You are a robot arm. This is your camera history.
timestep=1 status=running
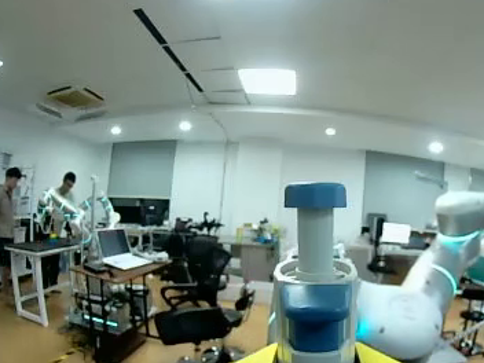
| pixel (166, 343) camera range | 4.9ft |
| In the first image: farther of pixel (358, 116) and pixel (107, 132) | pixel (107, 132) |
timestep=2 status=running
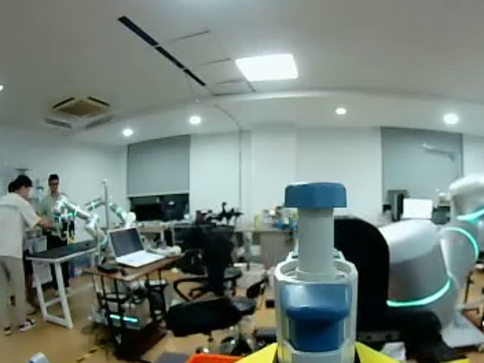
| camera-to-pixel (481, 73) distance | 7.5ft |
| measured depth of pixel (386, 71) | 9.5ft |
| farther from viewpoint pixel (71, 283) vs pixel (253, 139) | pixel (253, 139) |
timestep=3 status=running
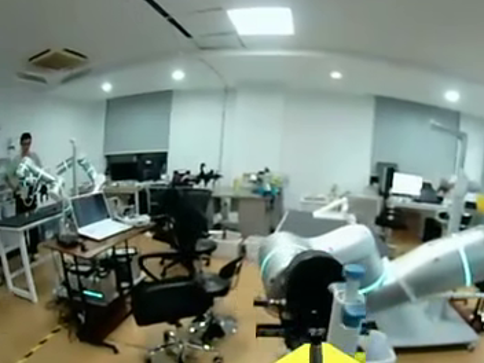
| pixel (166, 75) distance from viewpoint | 14.2ft |
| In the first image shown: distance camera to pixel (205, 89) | 11.7ft |
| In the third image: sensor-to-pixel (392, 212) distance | 13.6ft |
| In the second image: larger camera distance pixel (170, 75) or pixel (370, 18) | pixel (170, 75) |
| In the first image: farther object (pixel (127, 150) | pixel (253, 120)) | pixel (127, 150) |
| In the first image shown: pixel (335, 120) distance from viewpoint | 12.7ft |
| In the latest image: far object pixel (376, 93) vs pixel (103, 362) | pixel (376, 93) |
